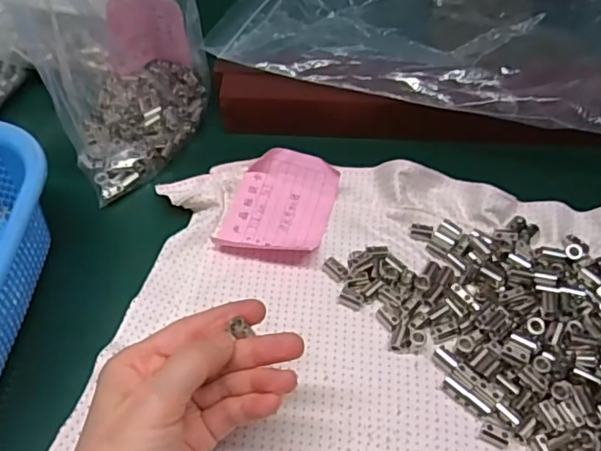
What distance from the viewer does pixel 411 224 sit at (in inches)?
14.96

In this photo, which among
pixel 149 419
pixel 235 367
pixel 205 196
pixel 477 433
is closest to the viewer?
pixel 149 419

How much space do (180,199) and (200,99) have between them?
111 mm

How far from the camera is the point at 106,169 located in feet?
1.289

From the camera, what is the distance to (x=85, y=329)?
0.336 meters

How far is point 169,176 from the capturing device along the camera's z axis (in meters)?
0.425

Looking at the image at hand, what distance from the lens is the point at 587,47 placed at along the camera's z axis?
16.35 inches

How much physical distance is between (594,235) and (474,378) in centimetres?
13.8

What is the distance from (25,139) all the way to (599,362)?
0.350 meters

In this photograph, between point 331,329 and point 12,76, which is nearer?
point 331,329

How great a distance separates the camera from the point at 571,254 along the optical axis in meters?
0.355

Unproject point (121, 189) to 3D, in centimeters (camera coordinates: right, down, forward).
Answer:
(-12.7, -2.5, 39.5)

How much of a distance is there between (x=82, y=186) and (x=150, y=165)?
50mm

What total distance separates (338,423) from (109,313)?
0.155 meters

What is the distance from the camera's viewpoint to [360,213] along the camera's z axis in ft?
1.280

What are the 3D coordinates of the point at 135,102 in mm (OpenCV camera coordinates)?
(-128, -95, 437)

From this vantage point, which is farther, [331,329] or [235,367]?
[331,329]

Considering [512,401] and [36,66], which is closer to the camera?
[512,401]

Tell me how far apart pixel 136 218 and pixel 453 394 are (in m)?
0.238

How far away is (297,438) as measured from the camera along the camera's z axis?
30.1 cm

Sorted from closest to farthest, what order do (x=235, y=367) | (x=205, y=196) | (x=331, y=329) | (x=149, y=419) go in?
(x=149, y=419) < (x=235, y=367) < (x=331, y=329) < (x=205, y=196)

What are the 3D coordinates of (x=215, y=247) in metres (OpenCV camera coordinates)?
(-0.056, 0.015, 0.369)

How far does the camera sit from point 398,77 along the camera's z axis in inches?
15.50
